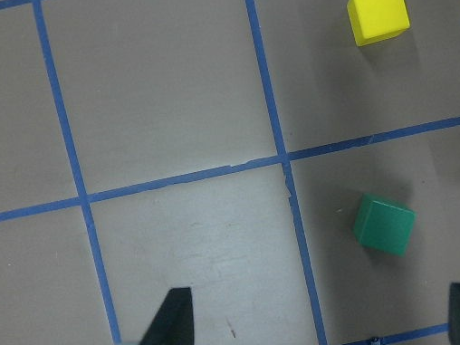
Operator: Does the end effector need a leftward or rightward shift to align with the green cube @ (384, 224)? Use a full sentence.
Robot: To bring the tool in line with the green cube @ (384, 224), nudge it right.
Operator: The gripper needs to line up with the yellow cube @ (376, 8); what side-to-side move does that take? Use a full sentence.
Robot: The lateral shift required before the jaws line up with the yellow cube @ (376, 8) is 3.2 inches to the right.
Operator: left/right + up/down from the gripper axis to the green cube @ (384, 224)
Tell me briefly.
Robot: Shift 3.6 inches to the right and 2.3 inches down.
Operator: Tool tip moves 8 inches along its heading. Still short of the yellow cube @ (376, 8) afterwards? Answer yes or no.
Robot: Yes.
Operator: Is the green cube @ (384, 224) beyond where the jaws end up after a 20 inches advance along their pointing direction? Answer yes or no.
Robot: No.
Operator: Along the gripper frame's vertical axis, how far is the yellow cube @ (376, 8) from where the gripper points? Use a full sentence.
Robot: The gripper's vertical error to the yellow cube @ (376, 8), expressed in its own frame, is 6.6 inches up.
